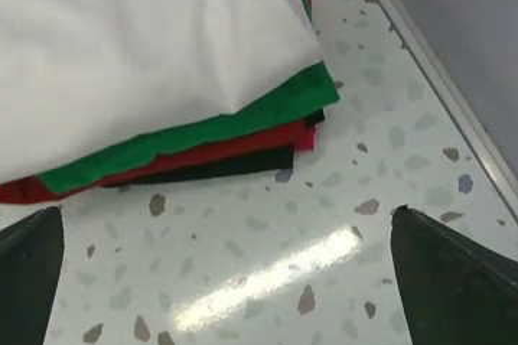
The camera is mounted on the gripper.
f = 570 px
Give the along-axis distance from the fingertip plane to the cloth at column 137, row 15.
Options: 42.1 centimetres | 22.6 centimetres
22.6 centimetres
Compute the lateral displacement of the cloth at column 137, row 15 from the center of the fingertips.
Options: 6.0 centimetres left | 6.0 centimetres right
6.0 centimetres left
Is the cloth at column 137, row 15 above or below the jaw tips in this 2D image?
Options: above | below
above
